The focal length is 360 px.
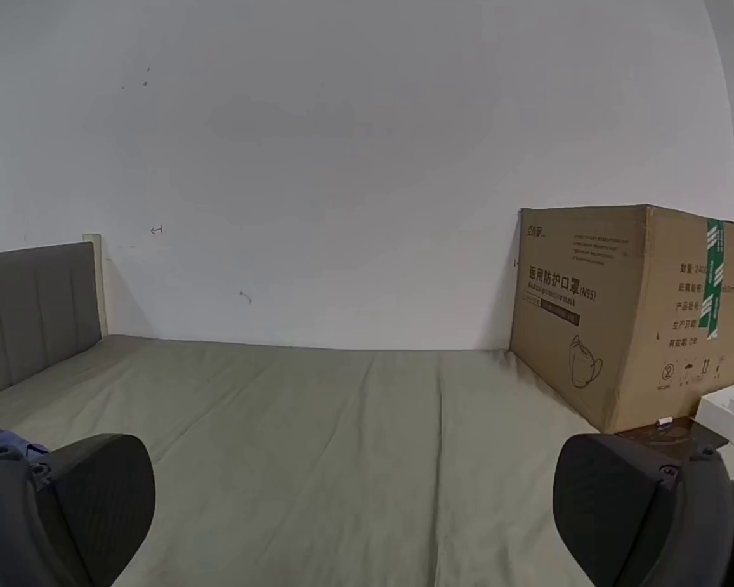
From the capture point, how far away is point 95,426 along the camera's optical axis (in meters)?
0.573

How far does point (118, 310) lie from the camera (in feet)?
3.727

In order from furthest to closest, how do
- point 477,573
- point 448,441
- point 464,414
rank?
point 464,414
point 448,441
point 477,573

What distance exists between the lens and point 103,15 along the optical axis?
0.892 metres

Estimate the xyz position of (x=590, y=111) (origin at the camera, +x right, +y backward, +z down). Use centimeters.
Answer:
(83.7, -105.6, -65.5)

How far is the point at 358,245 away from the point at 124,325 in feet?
3.024

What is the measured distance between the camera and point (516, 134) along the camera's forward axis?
1.086 m

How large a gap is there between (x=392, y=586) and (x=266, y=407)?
0.508 meters

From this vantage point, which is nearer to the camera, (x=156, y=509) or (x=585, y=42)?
(x=156, y=509)

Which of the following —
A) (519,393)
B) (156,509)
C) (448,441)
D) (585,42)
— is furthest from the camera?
(585,42)

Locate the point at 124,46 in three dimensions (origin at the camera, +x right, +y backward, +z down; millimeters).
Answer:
(-920, -940, -929)

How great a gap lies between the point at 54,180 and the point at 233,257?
86.5cm

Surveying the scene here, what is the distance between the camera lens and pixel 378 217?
3.704 feet

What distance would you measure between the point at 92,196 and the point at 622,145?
2.008 metres

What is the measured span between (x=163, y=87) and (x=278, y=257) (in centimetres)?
75.2

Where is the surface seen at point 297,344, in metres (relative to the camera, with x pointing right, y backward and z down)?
(-0.233, -1.197, 0.175)

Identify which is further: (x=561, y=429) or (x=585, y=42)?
(x=585, y=42)

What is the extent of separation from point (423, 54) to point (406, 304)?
84.8cm

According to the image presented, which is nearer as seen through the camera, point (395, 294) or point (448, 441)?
point (448, 441)

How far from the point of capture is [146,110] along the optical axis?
3.297 ft

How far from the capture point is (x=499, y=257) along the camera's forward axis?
1.176 m

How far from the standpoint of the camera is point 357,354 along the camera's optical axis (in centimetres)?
113.1

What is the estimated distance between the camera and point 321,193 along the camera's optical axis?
110.5 centimetres
